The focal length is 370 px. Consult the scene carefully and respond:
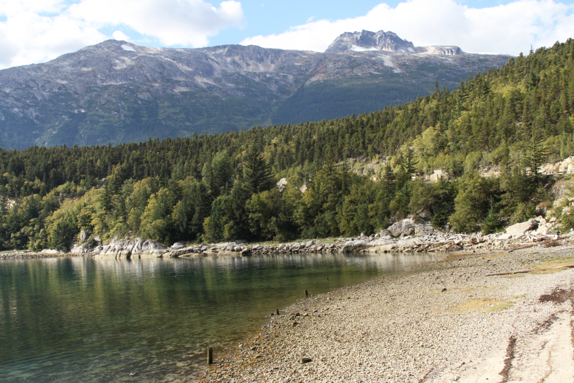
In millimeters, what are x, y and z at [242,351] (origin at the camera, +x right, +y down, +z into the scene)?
(-2234, 8046, 18391)

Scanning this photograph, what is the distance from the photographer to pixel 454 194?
79.6 metres

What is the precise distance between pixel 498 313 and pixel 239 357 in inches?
525

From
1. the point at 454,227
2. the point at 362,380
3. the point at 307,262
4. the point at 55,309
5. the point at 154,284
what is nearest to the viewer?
the point at 362,380

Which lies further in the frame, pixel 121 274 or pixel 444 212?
pixel 444 212

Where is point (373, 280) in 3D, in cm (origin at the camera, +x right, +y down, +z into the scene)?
(869, 893, 3662)

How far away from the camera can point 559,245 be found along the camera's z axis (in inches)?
1747

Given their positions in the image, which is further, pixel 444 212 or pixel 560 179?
pixel 444 212

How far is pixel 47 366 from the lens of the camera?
1878 centimetres

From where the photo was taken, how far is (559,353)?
1238 centimetres

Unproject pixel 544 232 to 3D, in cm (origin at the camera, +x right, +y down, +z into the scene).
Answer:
(3882, 616, 5500)

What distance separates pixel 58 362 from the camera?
62.9ft

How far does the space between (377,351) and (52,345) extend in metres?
19.4

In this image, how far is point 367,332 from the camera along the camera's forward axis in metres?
19.2

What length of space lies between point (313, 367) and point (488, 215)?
65256mm

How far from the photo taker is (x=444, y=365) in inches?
524

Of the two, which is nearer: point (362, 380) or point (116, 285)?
point (362, 380)

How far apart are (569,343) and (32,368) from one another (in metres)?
23.9

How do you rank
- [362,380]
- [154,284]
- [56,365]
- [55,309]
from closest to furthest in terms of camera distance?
[362,380]
[56,365]
[55,309]
[154,284]

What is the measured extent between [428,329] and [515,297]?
7386 millimetres

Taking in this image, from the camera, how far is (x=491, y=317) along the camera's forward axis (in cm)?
1844

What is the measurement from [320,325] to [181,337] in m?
8.44

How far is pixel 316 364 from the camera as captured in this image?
15.4 metres
